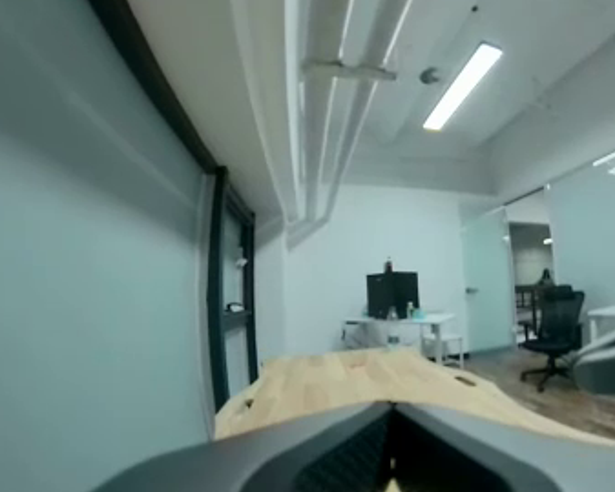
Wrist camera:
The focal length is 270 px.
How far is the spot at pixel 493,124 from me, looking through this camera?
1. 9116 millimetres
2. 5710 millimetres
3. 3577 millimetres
3

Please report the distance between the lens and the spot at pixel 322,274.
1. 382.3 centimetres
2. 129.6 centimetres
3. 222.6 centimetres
1

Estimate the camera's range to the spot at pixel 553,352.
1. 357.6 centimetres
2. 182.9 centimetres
2

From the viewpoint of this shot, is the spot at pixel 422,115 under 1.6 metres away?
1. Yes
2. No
2

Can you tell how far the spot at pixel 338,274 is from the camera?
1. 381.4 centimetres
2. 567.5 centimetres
1

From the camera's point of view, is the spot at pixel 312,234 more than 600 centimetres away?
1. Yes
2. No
2

